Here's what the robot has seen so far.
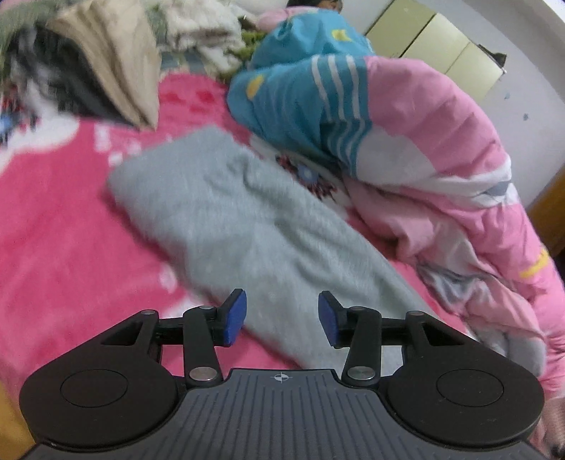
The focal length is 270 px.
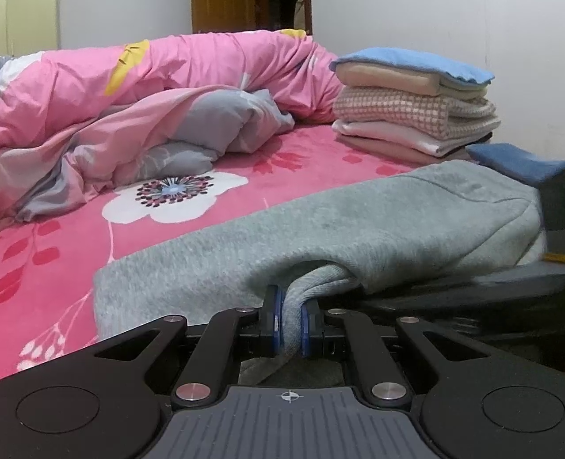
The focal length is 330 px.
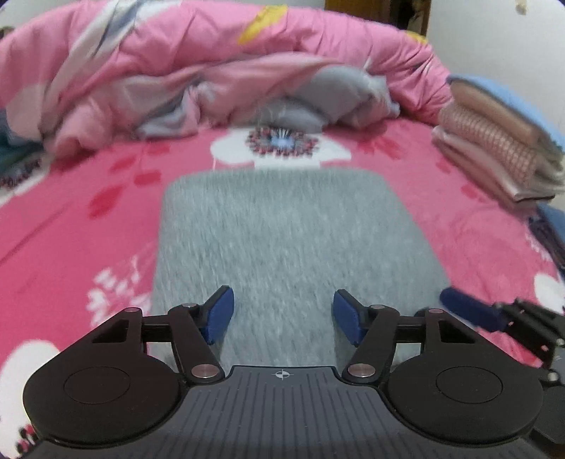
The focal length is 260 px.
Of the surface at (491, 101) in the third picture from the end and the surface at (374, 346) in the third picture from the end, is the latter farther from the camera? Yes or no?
No
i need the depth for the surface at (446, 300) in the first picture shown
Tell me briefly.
459 millimetres.
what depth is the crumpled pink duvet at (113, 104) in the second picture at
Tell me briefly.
It's 533 millimetres away.
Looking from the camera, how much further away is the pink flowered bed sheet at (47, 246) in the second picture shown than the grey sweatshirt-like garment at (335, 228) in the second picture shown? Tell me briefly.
That's about 74 millimetres.
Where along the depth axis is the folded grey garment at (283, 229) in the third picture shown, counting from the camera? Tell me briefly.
Maybe 212 millimetres.
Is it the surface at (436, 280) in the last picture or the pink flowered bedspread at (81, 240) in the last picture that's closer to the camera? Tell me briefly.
That's the surface at (436, 280) in the last picture.
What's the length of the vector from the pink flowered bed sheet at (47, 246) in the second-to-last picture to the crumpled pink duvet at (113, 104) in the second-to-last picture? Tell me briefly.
About 296 millimetres, straight-line.
